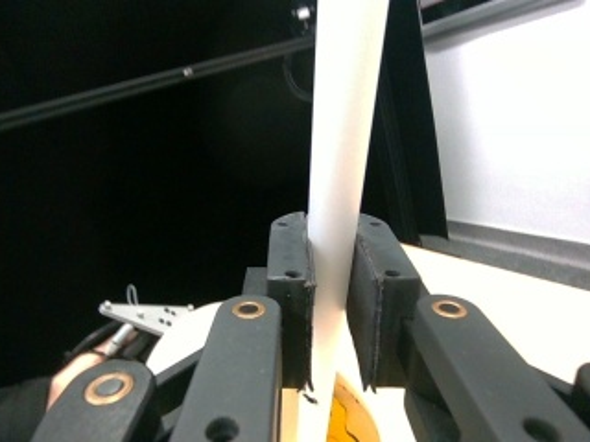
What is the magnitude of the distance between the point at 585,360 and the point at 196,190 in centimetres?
116.6

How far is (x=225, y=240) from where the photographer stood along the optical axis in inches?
56.40

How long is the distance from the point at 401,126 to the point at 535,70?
1.577 ft

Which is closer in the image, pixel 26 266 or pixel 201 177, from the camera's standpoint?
pixel 26 266

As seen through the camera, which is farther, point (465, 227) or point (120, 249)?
point (465, 227)

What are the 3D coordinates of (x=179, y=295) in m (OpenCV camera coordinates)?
(-0.394, 0.255, 1.367)

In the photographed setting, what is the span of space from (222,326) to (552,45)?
160.3cm

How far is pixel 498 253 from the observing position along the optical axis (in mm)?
1711

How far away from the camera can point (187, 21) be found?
4.043 feet

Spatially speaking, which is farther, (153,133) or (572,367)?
(153,133)

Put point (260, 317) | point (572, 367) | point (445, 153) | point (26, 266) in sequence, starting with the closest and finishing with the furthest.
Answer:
point (260, 317), point (572, 367), point (26, 266), point (445, 153)

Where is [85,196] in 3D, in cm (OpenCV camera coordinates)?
(-61.2, -7.3, 116.3)

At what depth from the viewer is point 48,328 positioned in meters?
1.163

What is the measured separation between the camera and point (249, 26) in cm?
135.7

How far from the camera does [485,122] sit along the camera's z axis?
5.180 feet

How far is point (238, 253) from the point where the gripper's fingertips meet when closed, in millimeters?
1376

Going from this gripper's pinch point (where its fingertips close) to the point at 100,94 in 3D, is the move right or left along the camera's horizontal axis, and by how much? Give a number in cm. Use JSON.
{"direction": "left", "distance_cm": 55.8}

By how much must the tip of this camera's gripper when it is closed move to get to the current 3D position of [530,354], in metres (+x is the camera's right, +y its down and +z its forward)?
(0.229, 0.129, 0.291)

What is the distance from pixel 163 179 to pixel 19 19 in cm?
54.4

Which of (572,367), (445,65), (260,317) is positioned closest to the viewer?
(260,317)

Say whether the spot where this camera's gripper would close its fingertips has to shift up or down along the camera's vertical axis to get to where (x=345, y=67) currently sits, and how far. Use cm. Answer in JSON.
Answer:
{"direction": "up", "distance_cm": 3.5}

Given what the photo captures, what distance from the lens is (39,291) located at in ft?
3.725

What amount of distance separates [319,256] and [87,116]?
1.234 m

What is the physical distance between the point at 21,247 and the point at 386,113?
130.0 cm

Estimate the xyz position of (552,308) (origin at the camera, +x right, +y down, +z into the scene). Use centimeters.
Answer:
(29.3, 10.0, 45.5)

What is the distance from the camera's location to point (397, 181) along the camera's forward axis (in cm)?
163.1

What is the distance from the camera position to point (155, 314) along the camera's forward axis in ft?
1.270
